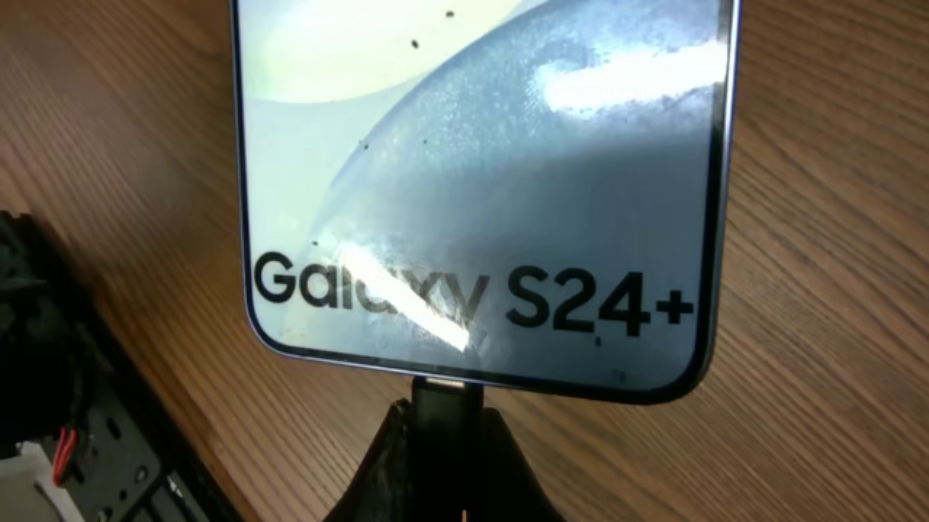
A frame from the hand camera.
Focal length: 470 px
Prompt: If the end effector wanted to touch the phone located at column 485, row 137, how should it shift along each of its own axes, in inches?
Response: Right by 0.1 inches, up by 2.3 inches, back by 0.1 inches

